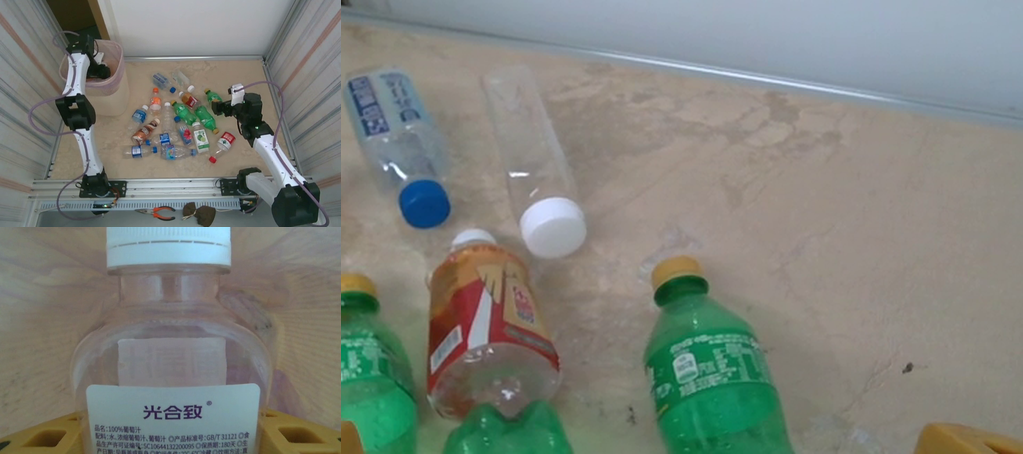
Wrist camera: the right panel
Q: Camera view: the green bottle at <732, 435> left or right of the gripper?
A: Right
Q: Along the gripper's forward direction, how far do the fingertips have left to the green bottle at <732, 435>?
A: 0.111 m
